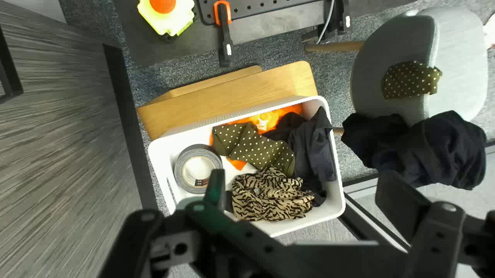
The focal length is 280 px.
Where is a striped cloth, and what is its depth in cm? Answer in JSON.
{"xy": [270, 197], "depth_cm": 69.3}
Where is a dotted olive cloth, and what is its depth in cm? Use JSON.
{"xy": [255, 148], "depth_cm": 68.4}
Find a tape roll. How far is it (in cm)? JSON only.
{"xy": [189, 173], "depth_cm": 73.5}
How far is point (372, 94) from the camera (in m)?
0.88
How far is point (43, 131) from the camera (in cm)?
58.2
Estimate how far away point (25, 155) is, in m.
0.51
